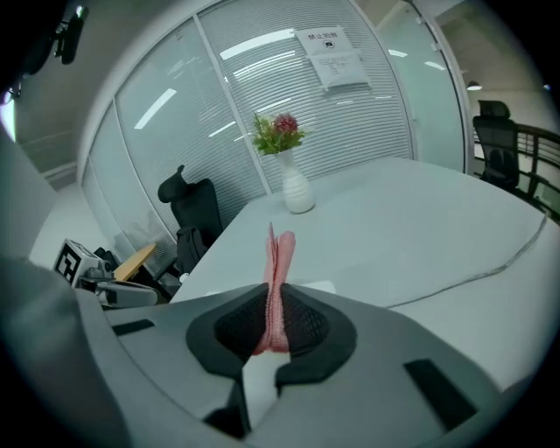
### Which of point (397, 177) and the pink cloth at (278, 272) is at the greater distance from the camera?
point (397, 177)

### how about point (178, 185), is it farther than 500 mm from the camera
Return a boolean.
true

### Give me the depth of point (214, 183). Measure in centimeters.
88.5 cm

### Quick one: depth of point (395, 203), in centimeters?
27.4 cm

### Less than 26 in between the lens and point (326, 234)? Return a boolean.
true

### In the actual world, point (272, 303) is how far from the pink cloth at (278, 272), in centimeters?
2.8 cm

